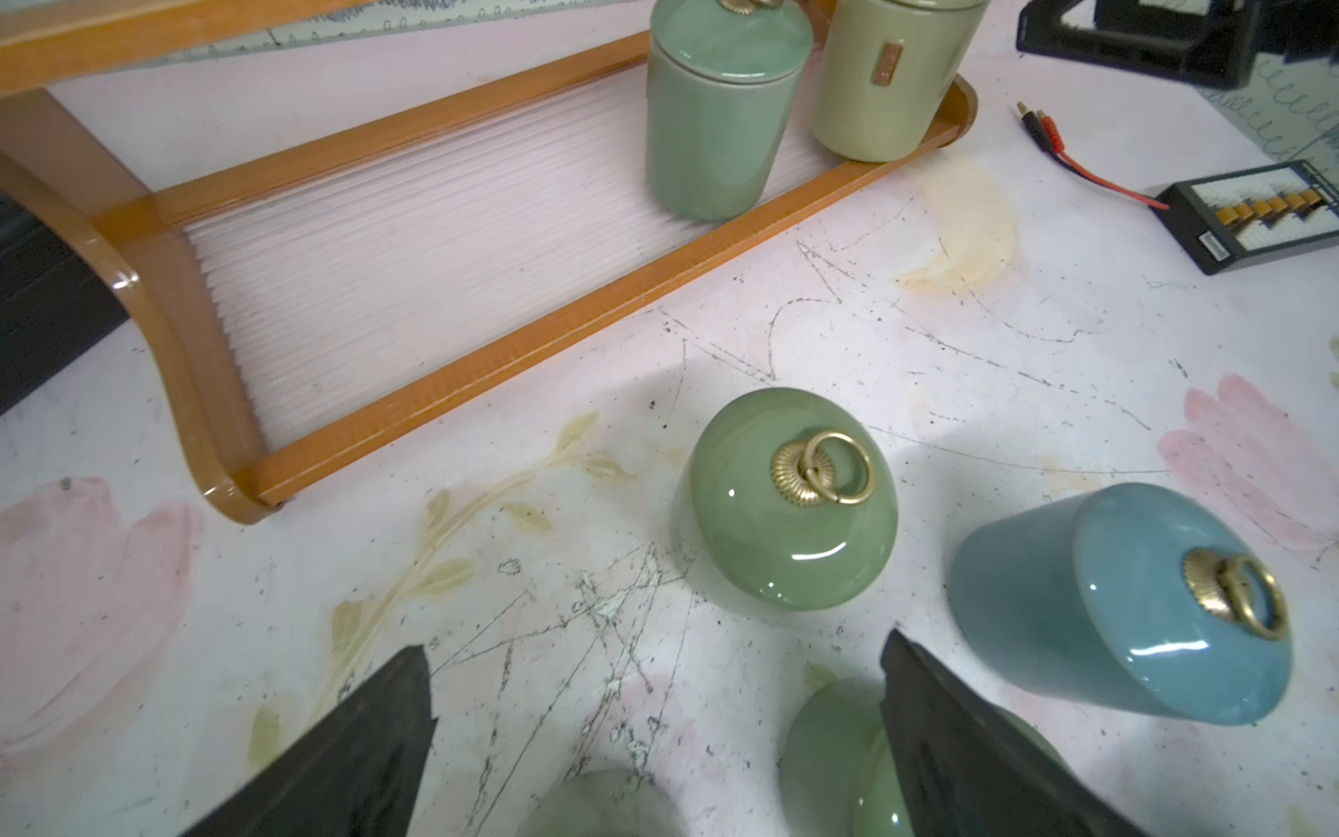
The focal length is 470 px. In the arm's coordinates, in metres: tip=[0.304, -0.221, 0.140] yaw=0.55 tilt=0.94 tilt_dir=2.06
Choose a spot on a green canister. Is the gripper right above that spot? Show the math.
Green canister: at (727, 47)
Where the gripper would land: (635, 666)
Offset right in the picture: about 0.031 m
Offset up in the picture: about 0.234 m
Picture right, in the arm's axes = (cos(yaw), sin(yaw)) = (cos(0.55), sin(0.55)) = (0.853, 0.523)
Picture up, in the arm's axes = (-sin(yaw), cos(yaw)) = (-0.523, 0.853)
Move = offset right * picture right + offset up * picture up = 0.031 * (0.853, 0.523) + 0.234 * (-0.523, 0.853) = (-0.096, 0.216) m
New position = tip + move = (0.304, -0.221) + (-0.096, 0.216) = (0.208, -0.005) m
Distance to move = sqrt((-0.096)^2 + 0.216^2) = 0.236 m
Lined up (within 0.02 m)? 0.236 >= 0.02, so no
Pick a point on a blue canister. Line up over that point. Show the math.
Blue canister: at (1113, 600)
Where the gripper would land: (635, 666)
Offset right in the picture: about 0.158 m
Offset up in the picture: about 0.019 m
Picture right, in the arm's axes = (cos(yaw), sin(yaw)) = (cos(0.55), sin(0.55)) = (0.853, 0.523)
Picture up, in the arm's axes = (-sin(yaw), cos(yaw)) = (-0.523, 0.853)
Move = offset right * picture right + offset up * picture up = 0.158 * (0.853, 0.523) + 0.019 * (-0.523, 0.853) = (0.125, 0.099) m
New position = tip + move = (0.304, -0.221) + (0.125, 0.099) = (0.429, -0.122) m
Distance to move = sqrt(0.125^2 + 0.099^2) = 0.159 m
Lined up already (within 0.02 m)? 0.159 >= 0.02, so no
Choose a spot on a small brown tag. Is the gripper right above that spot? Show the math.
Small brown tag: at (890, 54)
Where the gripper would land: (635, 666)
Offset right in the picture: about 0.128 m
Offset up in the picture: about 0.279 m
Picture right, in the arm's axes = (cos(yaw), sin(yaw)) = (cos(0.55), sin(0.55)) = (0.853, 0.523)
Picture up, in the arm's axes = (-sin(yaw), cos(yaw)) = (-0.523, 0.853)
Move = offset right * picture right + offset up * picture up = 0.128 * (0.853, 0.523) + 0.279 * (-0.523, 0.853) = (-0.037, 0.305) m
New position = tip + move = (0.304, -0.221) + (-0.037, 0.305) = (0.267, 0.084) m
Distance to move = sqrt((-0.037)^2 + 0.305^2) = 0.307 m
Lined up (within 0.02 m)? 0.307 >= 0.02, so no
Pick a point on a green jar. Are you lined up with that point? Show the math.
Green jar: at (792, 498)
Where the gripper would land: (635, 666)
Offset right in the picture: about 0.046 m
Offset up in the picture: about 0.047 m
Picture right, in the arm's axes = (cos(yaw), sin(yaw)) = (cos(0.55), sin(0.55)) = (0.853, 0.523)
Picture up, in the arm's axes = (-sin(yaw), cos(yaw)) = (-0.523, 0.853)
Move = offset right * picture right + offset up * picture up = 0.046 * (0.853, 0.523) + 0.047 * (-0.523, 0.853) = (0.015, 0.064) m
New position = tip + move = (0.304, -0.221) + (0.015, 0.064) = (0.319, -0.157) m
Distance to move = sqrt(0.015^2 + 0.064^2) = 0.066 m
Lined up (within 0.02 m)? 0.066 >= 0.02, so no
